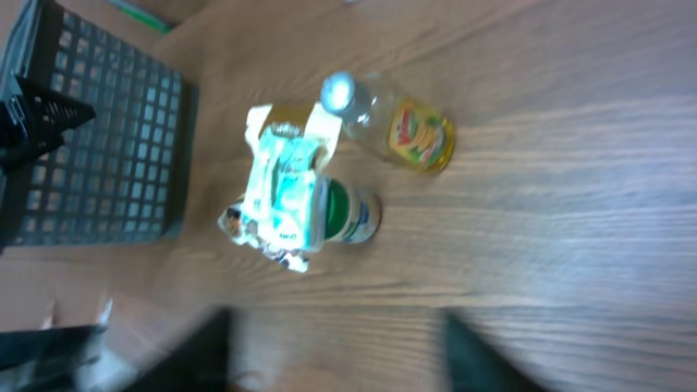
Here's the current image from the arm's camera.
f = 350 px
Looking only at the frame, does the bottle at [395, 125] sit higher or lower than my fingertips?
In the frame, the bottle at [395, 125] appears higher than the fingertips.

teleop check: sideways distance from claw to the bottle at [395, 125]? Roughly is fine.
Roughly 4 centimetres right for the bottle at [395, 125].

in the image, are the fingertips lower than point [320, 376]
No.

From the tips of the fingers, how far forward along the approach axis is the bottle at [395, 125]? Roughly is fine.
Approximately 21 centimetres.

